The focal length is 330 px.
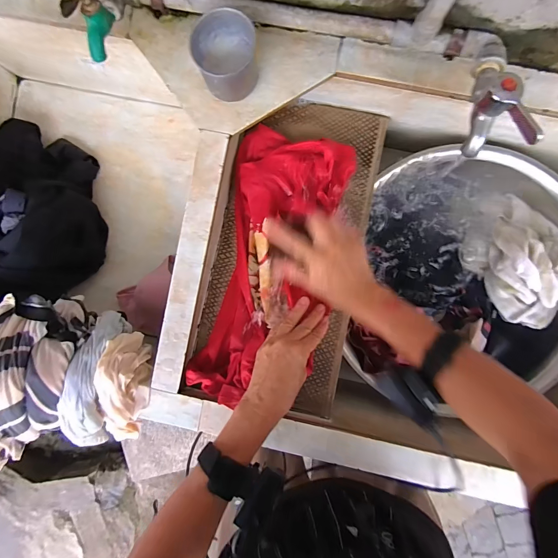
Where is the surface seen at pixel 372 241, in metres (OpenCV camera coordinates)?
(0.148, -0.061, 0.529)

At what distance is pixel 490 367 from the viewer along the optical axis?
337 millimetres

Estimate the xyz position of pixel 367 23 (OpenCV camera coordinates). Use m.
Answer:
(0.097, -0.284, 0.362)

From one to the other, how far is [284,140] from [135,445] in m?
1.335

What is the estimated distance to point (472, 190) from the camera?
20.21 inches

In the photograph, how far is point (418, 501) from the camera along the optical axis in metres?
0.491

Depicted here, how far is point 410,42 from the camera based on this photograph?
36.3 centimetres

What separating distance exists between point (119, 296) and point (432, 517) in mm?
631

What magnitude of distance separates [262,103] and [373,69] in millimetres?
143

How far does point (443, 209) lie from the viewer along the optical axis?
0.539m

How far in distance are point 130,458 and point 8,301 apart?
1.139 metres

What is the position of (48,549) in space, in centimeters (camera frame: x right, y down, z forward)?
(-98.5, 115.1, 138.7)

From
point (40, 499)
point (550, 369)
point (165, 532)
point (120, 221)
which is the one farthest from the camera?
point (40, 499)

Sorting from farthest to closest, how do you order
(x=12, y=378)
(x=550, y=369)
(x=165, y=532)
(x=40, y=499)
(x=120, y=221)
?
(x=40, y=499) > (x=120, y=221) > (x=550, y=369) > (x=12, y=378) > (x=165, y=532)

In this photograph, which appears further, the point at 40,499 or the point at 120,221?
the point at 40,499

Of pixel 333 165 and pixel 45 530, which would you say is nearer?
pixel 333 165

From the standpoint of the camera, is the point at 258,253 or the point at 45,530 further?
the point at 45,530

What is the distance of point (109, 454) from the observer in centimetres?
143.8

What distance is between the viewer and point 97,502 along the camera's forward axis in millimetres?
1353

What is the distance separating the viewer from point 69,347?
0.424 metres

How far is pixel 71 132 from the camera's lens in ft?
2.109

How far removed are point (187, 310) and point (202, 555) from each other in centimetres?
26.0

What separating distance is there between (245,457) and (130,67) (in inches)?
23.18
